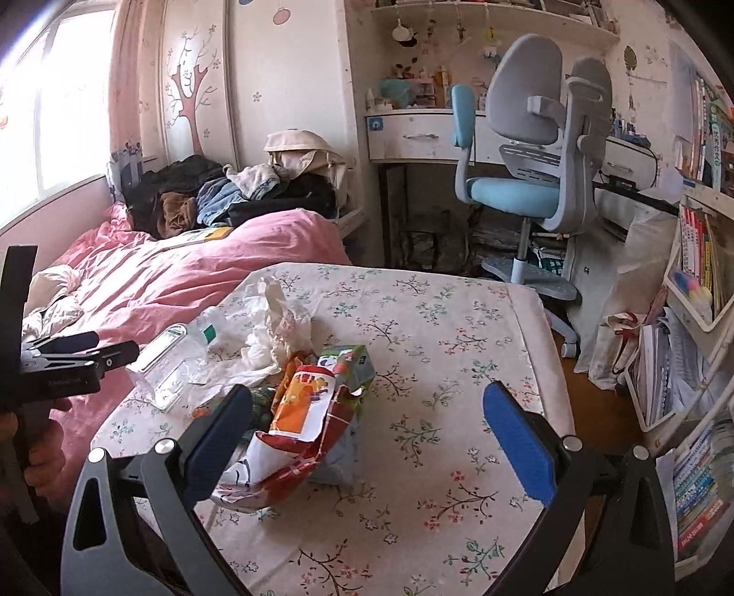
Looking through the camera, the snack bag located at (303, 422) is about 17.7 centimetres away.
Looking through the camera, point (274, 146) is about 91.2 centimetres away.
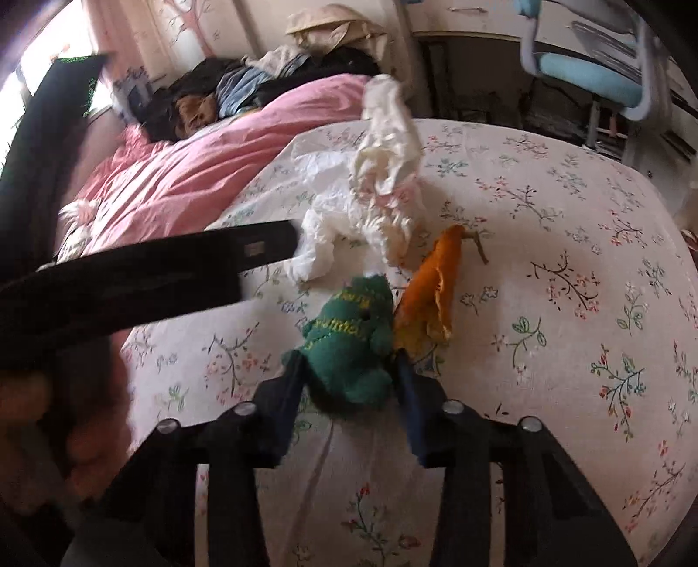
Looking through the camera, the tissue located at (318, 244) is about 16.7 centimetres away.
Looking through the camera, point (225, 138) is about 32.7 centimetres away.
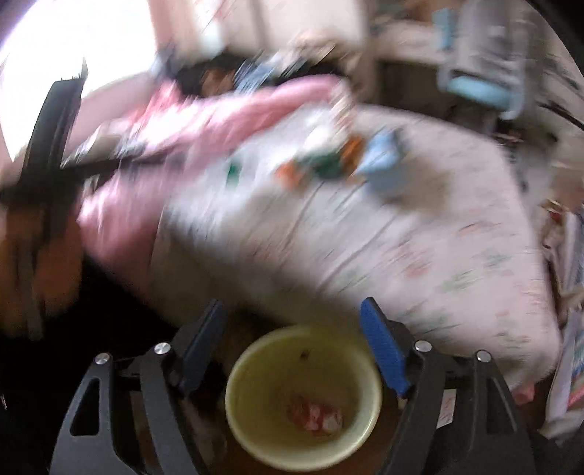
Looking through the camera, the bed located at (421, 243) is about 17.0 centimetres away.
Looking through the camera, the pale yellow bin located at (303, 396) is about 37.4 centimetres away.
